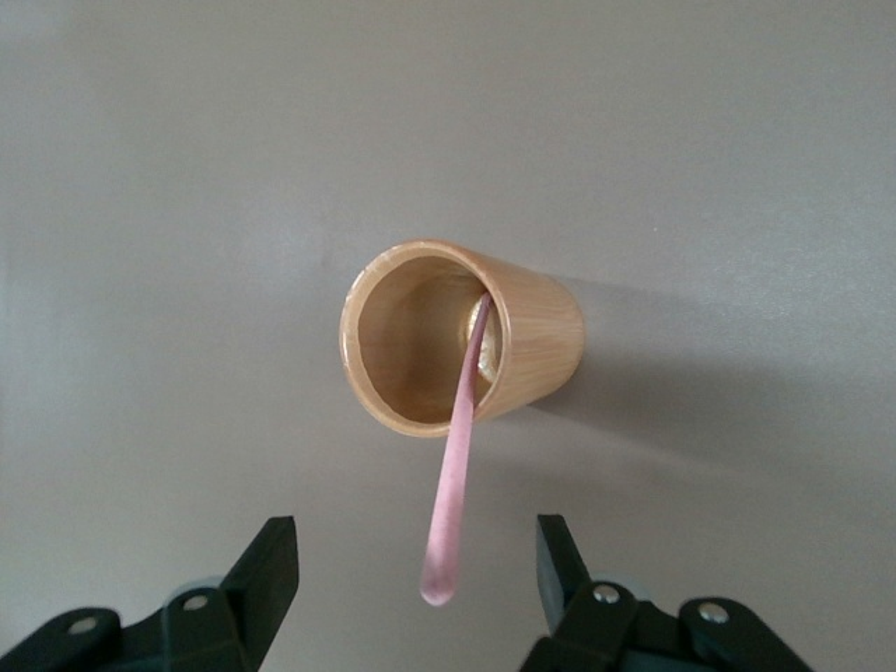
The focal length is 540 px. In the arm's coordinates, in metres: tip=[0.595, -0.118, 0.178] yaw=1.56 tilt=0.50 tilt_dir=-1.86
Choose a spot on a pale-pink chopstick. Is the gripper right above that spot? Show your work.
Pale-pink chopstick: pixel (443, 546)
Going straight down, the gripper lands at: (570, 439)
Error right in the picture ~ 0.010 m, ignoring height (the point only appears left of the landing spot because of the viewpoint)
Error up in the picture ~ -0.001 m
Picture right, in the arm's axes = (cos(yaw), sin(yaw)) = (cos(1.56), sin(1.56)) = (0.011, 1.000)
Picture up, in the arm's axes = (-sin(yaw), cos(yaw)) = (-1.000, 0.011)
Move = error right * picture right + error up * picture up = 0.010 * (0.011, 1.000) + (-0.001) * (-1.000, 0.011) = (0.001, 0.010) m
Goal = tip + move = (0.595, -0.118) + (0.001, 0.010) = (0.596, -0.108) m
Length of the move = sqrt(0.001**2 + 0.010**2) = 0.010 m
Lined up (within 0.02 m)? 0.010 < 0.02, so yes
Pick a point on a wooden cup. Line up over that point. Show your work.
Wooden cup: pixel (412, 304)
Going straight down, the gripper lands at: (570, 439)
Error right in the picture ~ -0.065 m
Error up in the picture ~ 0.080 m
Picture right, in the arm's axes = (cos(yaw), sin(yaw)) = (cos(1.56), sin(1.56)) = (0.011, 1.000)
Picture up, in the arm's axes = (-sin(yaw), cos(yaw)) = (-1.000, 0.011)
Move = error right * picture right + error up * picture up = -0.065 * (0.011, 1.000) + 0.080 * (-1.000, 0.011) = (-0.081, -0.064) m
Goal = tip + move = (0.595, -0.118) + (-0.081, -0.064) = (0.514, -0.182) m
Length of the move = sqrt((-0.081)**2 + (-0.064)**2) = 0.103 m
Lined up to begin with (within 0.02 m)? 0.103 >= 0.02, so no
